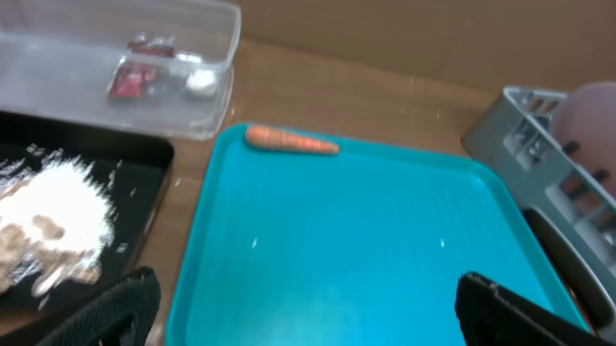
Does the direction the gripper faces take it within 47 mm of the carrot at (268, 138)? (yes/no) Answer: no
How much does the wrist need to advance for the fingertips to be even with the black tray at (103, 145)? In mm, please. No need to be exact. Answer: 248 mm
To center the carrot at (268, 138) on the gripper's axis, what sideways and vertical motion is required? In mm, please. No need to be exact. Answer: 52 mm left and 62 mm down
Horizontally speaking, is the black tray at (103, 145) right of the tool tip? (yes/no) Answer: no
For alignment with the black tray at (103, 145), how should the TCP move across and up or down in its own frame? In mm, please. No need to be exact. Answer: 226 mm left and 50 mm down
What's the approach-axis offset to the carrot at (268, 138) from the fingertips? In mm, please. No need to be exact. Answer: 303 mm
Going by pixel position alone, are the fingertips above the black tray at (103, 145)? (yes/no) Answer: no
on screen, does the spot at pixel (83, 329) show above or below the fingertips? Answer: below
